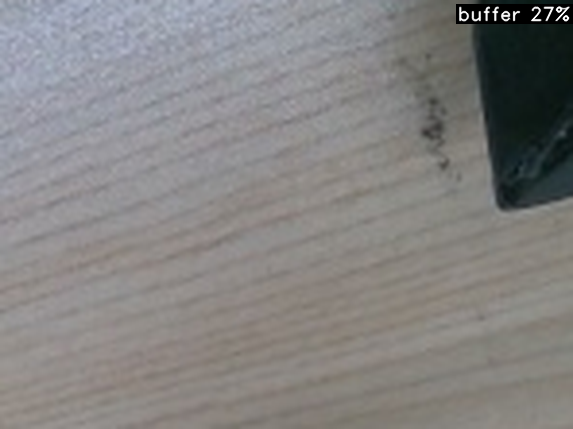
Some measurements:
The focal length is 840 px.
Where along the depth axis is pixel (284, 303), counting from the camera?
About 120 mm from the camera.
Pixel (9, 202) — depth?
Depth: 108 mm.
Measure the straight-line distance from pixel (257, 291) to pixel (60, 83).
~40 mm
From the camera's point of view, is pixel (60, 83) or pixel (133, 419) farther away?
That would be pixel (133, 419).
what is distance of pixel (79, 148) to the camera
Pixel (79, 148) sits about 107 mm away.
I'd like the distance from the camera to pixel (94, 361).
Its depth is about 120 mm.
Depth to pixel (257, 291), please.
The camera is 119 mm from pixel (257, 291).
